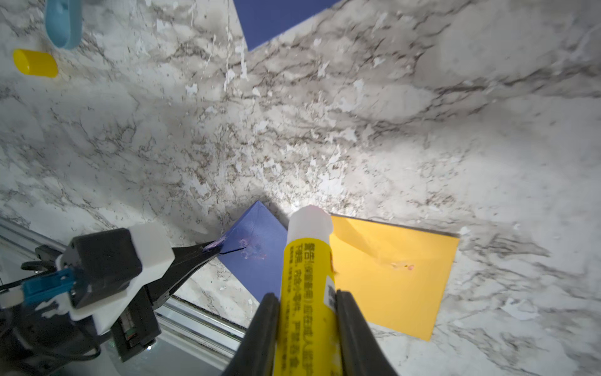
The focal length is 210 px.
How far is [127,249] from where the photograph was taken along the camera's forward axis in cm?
12.4

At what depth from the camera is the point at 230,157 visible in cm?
22.1

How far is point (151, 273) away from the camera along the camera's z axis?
0.133 metres

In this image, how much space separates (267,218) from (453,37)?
205mm

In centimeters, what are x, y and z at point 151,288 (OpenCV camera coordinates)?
(-13.7, 8.6, 19.0)

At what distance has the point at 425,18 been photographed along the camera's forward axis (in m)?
0.146

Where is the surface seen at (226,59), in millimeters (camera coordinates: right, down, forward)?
(-70, -110, 194)

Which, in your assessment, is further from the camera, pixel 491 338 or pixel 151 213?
pixel 151 213

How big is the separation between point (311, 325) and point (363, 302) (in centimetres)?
18.3

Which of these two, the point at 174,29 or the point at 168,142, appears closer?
the point at 174,29

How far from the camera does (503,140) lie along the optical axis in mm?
152

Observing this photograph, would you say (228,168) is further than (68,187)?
No

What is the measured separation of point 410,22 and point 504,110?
3.48 inches

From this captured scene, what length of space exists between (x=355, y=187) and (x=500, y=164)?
10.6cm

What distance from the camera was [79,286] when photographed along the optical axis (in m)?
0.115

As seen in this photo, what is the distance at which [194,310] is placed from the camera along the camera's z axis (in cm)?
30.8

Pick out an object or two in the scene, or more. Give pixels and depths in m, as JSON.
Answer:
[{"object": "uncapped yellow glue stick", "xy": [306, 276], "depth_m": 0.076}]

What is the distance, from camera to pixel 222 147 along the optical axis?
0.221m
